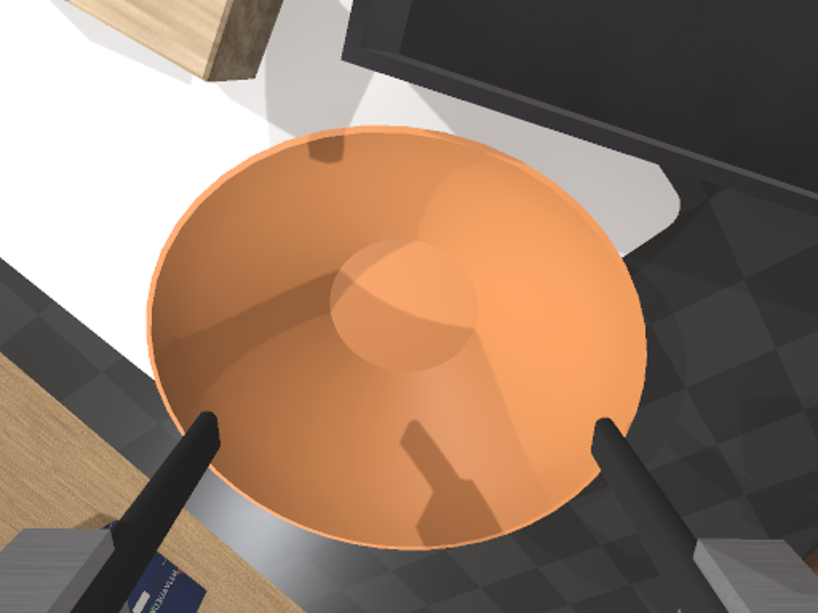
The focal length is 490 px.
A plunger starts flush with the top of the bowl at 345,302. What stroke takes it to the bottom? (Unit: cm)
About 5 cm.

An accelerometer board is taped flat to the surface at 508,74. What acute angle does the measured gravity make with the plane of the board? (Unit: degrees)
About 90°.

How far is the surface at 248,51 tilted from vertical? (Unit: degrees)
About 0°.

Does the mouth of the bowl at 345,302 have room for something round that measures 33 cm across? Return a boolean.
False

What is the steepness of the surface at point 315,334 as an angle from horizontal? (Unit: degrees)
About 42°.

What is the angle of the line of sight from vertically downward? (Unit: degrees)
About 27°.

